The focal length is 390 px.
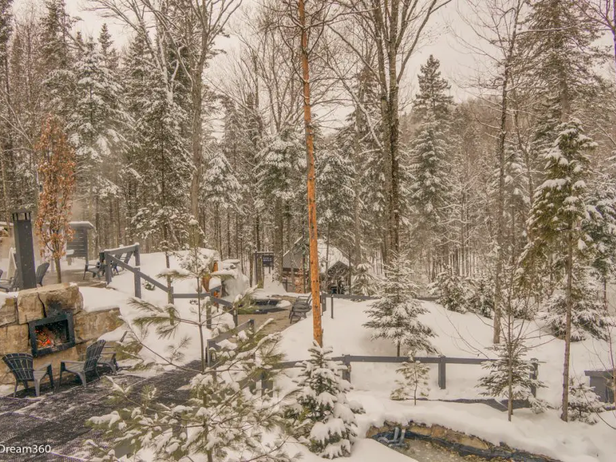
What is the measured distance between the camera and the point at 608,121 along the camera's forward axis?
71.6 ft

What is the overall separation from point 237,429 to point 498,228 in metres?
15.2

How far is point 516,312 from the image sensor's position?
379 inches

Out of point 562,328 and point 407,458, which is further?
point 562,328

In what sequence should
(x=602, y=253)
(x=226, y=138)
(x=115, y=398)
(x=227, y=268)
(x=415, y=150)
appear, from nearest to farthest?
1. (x=115, y=398)
2. (x=227, y=268)
3. (x=602, y=253)
4. (x=415, y=150)
5. (x=226, y=138)

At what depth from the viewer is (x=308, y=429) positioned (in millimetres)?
6911

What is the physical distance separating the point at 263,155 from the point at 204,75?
620cm

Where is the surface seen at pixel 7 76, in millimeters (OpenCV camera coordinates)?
(-17419, -8962, 22019)

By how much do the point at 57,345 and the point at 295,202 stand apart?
18.0 m

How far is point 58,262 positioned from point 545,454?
14.6m

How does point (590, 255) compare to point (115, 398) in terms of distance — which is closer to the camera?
point (115, 398)

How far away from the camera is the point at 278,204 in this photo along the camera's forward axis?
24641 millimetres

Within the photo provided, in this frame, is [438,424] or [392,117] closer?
[438,424]

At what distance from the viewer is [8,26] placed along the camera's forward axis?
23175mm

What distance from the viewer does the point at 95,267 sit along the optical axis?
51.3ft

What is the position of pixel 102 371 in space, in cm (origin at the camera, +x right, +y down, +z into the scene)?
(-501, 344, 931)

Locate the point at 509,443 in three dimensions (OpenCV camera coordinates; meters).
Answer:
(3.98, 4.22, 7.72)

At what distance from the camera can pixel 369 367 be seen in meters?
10.8

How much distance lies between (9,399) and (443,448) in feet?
29.7

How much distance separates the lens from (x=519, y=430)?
7942mm

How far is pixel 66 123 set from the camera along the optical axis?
21836 mm

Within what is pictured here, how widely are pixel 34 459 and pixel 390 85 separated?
12.4 meters

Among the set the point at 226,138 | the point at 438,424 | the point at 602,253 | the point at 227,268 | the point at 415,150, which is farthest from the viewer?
the point at 226,138
